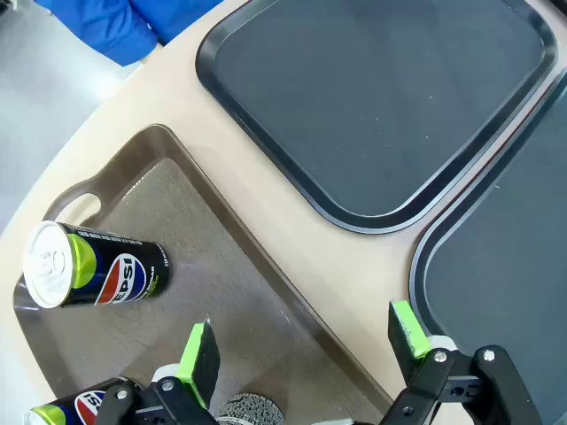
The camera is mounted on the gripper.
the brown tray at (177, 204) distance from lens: 27 centimeters
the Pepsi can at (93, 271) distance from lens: 16 centimeters
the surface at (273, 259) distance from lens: 24 centimeters
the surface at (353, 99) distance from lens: 25 centimeters
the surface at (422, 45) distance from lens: 25 centimeters
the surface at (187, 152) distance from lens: 26 centimeters
